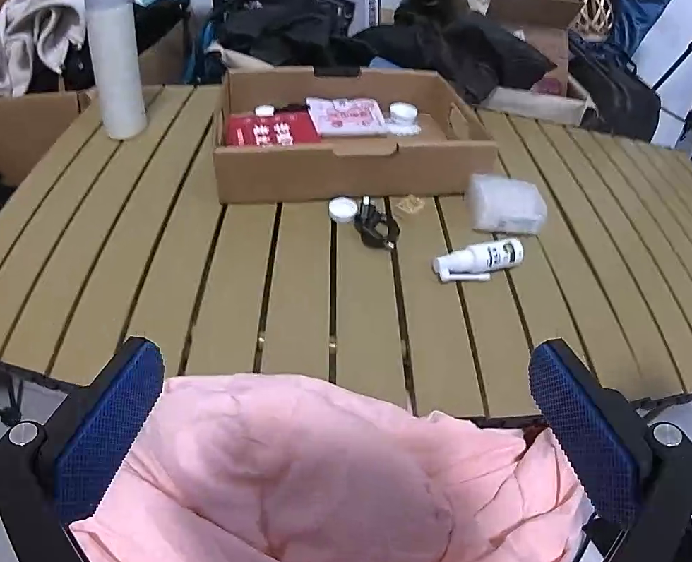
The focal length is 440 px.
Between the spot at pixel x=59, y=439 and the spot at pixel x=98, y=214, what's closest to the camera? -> Weighing the spot at pixel x=59, y=439 against the spot at pixel x=98, y=214 for camera distance, the nearer is the spot at pixel x=59, y=439.
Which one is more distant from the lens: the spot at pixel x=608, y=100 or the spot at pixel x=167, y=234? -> For the spot at pixel x=608, y=100 versus the spot at pixel x=167, y=234, the deeper object is the spot at pixel x=608, y=100.
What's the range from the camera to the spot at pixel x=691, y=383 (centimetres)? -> The depth at the spot at pixel x=691, y=383 is 34.1 centimetres.
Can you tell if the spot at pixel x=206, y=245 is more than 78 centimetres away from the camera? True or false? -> false
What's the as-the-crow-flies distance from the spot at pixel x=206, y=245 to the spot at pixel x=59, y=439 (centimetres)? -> The 3D distance between the spot at pixel x=206, y=245 and the spot at pixel x=59, y=439 comes to 35.9 centimetres.
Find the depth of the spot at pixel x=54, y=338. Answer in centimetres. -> The spot at pixel x=54, y=338 appears at a camera distance of 31.6 centimetres.
